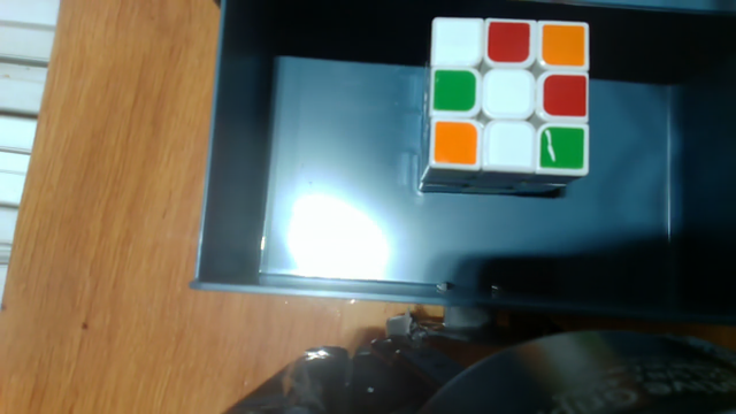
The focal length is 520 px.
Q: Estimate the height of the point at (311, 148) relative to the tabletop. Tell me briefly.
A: Relative to the tabletop, the height of the point at (311, 148) is 0 millimetres.
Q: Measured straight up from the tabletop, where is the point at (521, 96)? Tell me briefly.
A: The point at (521, 96) is 53 millimetres above the tabletop.
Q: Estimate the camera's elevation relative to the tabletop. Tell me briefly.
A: The camera is 244 millimetres above the tabletop.
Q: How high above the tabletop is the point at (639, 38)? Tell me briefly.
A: Measured up from the tabletop, the point at (639, 38) is at 33 millimetres.
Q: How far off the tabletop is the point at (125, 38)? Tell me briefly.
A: The point at (125, 38) is 0 millimetres above the tabletop.
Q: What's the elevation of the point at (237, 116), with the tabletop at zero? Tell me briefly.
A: Relative to the tabletop, the height of the point at (237, 116) is 43 millimetres.
